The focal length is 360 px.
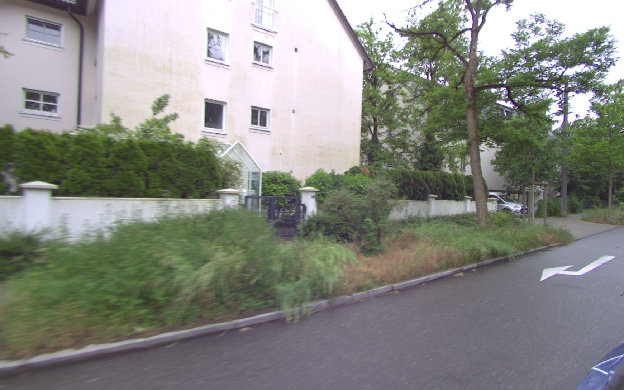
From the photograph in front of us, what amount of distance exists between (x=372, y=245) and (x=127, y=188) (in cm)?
537

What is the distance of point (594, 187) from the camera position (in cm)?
3961

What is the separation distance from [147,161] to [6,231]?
111 inches

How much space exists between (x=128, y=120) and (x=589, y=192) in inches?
1754

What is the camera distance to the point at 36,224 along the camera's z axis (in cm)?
646

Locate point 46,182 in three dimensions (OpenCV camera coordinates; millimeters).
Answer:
(-4823, -209, 6556)

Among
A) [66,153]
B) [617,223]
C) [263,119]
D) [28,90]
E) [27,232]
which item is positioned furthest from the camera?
[617,223]

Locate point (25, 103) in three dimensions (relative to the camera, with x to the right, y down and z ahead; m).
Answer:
(-13.38, -4.10, 16.83)

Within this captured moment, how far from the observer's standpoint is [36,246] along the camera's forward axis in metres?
6.08

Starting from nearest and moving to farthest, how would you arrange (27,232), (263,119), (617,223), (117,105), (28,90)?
(27,232), (117,105), (28,90), (263,119), (617,223)

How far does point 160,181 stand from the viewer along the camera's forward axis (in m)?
8.32

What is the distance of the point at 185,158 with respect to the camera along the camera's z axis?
342 inches

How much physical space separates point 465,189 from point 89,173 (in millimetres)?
16772

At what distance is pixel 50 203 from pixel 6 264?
4.46 feet

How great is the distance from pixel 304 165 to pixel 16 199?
447 inches

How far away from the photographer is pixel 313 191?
1101cm

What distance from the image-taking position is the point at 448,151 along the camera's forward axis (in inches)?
927

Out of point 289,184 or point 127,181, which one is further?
point 289,184

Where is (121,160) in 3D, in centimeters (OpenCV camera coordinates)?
(-409, -71, 772)

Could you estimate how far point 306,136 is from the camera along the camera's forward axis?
16576 mm

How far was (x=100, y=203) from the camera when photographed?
7232 mm

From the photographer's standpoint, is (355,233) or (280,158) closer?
(355,233)

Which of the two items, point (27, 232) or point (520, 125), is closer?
point (27, 232)
